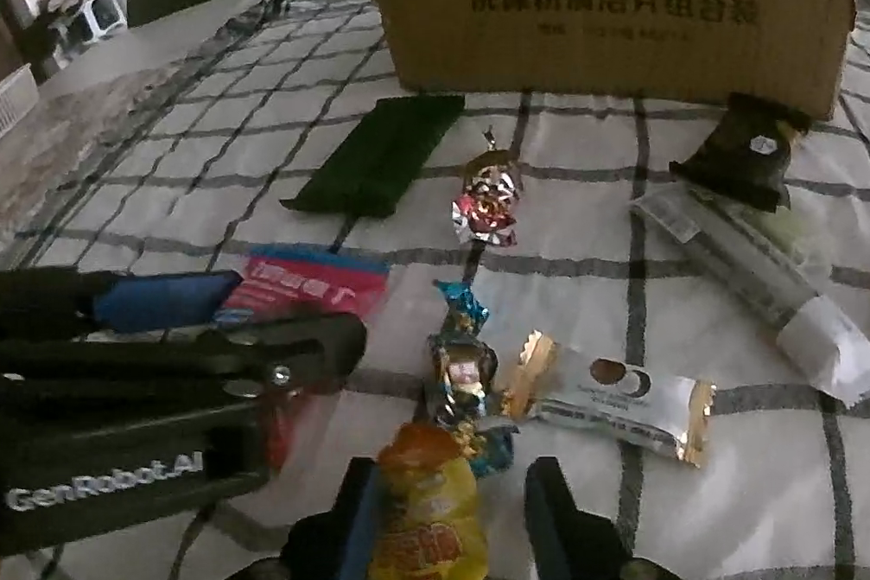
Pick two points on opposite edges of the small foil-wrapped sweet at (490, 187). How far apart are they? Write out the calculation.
True size ≈ 2.2 cm
Edge pixels: (463, 184), (521, 191)
Size in the image = √((521 − 463)² + (191 − 184)²) = 58 px
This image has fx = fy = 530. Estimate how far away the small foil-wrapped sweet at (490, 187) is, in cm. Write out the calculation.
Distance = focal length × true size ÷ size in the image = 530 × 2.2 ÷ 58 = 20.1 cm
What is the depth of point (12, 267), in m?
0.28
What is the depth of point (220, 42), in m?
0.47
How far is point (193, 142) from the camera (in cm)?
30.8
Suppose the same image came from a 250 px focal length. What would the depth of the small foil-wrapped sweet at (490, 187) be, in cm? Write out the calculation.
Distance = focal length × true size ÷ size in the image = 250 × 2.2 ÷ 58 = 9.5 cm
